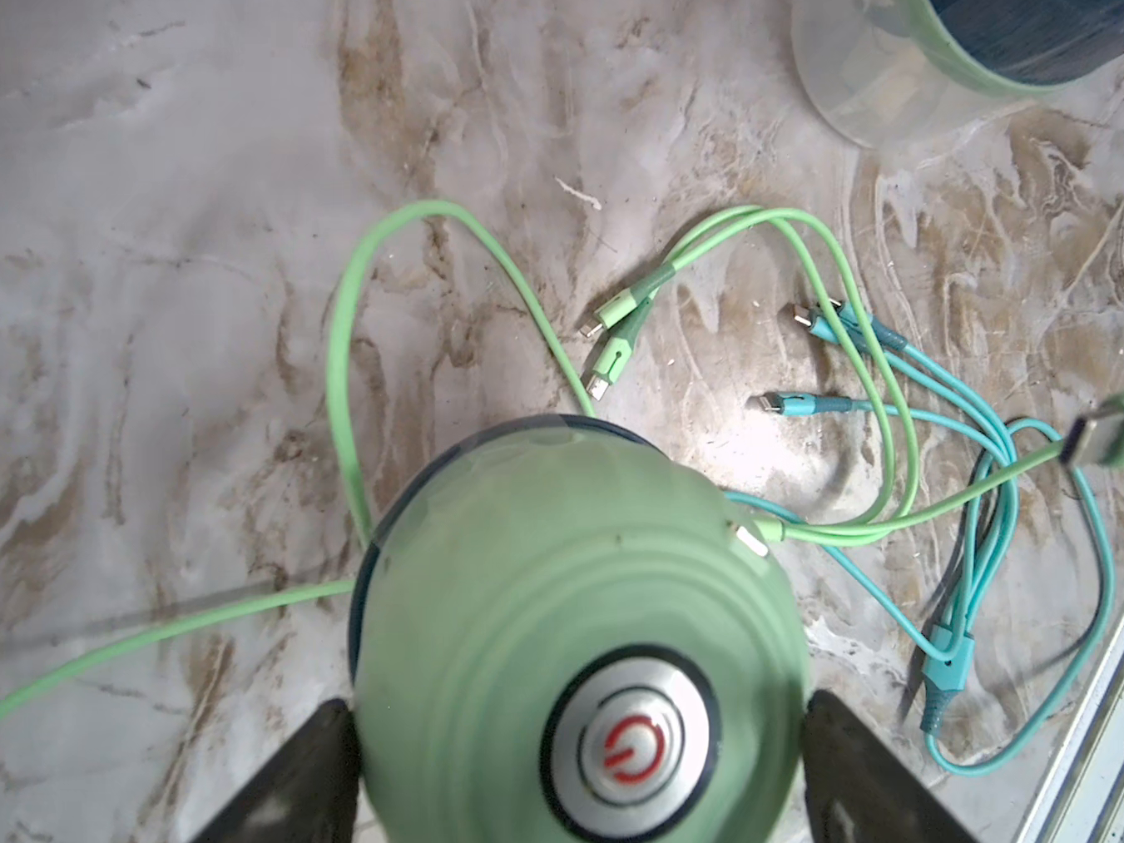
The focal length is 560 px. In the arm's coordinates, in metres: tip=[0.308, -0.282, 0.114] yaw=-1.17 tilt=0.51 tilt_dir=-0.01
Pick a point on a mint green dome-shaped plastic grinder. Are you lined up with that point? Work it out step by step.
Mint green dome-shaped plastic grinder: pixel (582, 645)
Spot straight below the gripper: (581, 723)
Gap right in the picture ≈ -0.003 m
Gap up in the picture ≈ 0.020 m
Picture right, in the arm's axes = (cos(yaw), sin(yaw)) = (cos(-1.17), sin(-1.17)) = (0.390, -0.921)
Picture up, in the arm's axes = (-sin(yaw), cos(yaw)) = (0.921, 0.390)
Move = gap right × picture right + gap up × picture up = -0.003 × (0.390, -0.921) + 0.020 × (0.921, 0.390) = (0.017, 0.011) m
New position = tip + move = (0.308, -0.282) + (0.017, 0.011) = (0.325, -0.271) m
Distance to move = √(0.017² + 0.011²) = 0.02025 m
Lined up (within 0.02 m)? 0.02025 ≥ 0.02, so no
